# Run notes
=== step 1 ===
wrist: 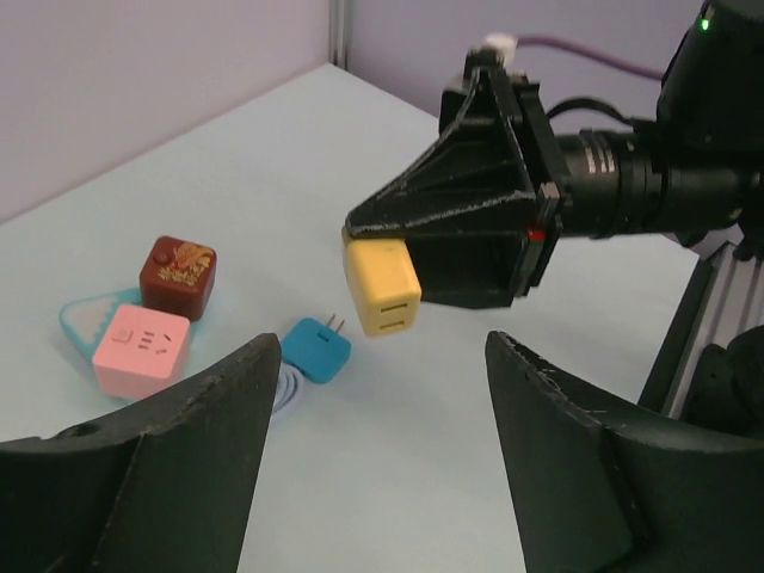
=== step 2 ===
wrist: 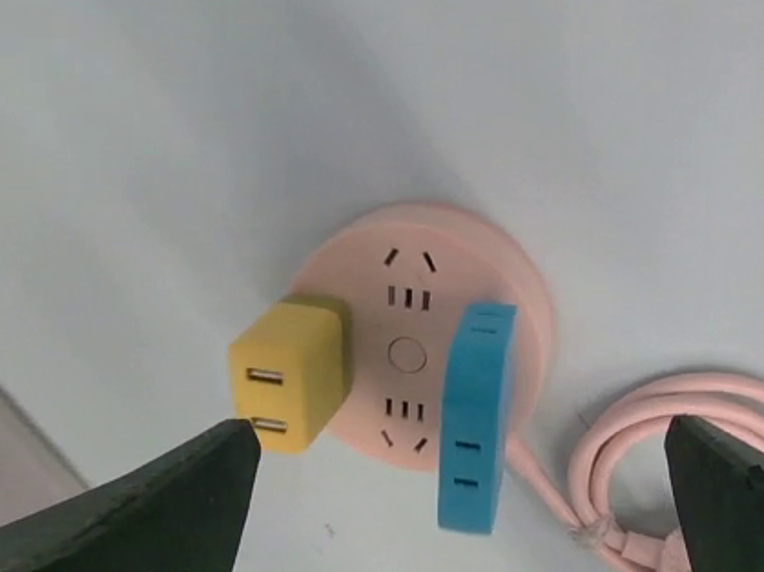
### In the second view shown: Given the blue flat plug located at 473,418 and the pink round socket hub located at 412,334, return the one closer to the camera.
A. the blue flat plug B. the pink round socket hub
A

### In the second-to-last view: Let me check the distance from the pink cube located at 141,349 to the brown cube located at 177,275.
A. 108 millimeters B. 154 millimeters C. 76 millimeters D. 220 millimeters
C

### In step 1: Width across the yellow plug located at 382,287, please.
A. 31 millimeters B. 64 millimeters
A

